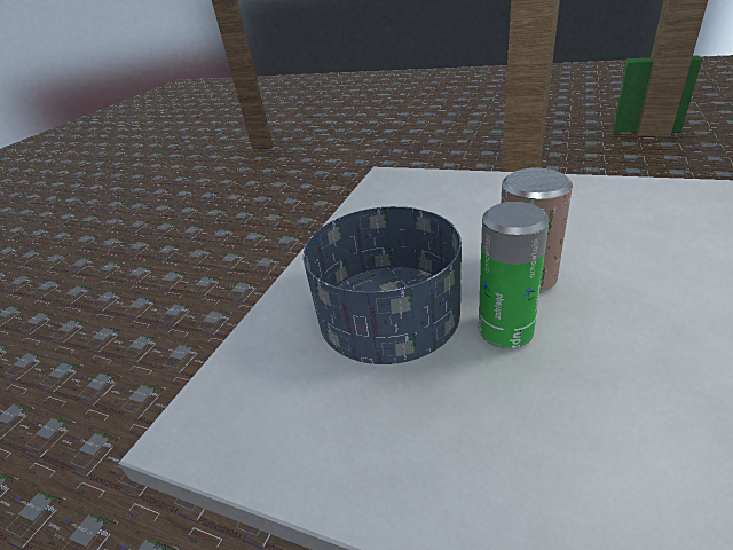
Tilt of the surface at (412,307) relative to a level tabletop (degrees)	90
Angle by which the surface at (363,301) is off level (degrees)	90
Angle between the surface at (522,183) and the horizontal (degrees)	0
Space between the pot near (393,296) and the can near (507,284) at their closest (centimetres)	2
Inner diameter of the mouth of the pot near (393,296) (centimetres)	15
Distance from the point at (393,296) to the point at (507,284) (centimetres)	10
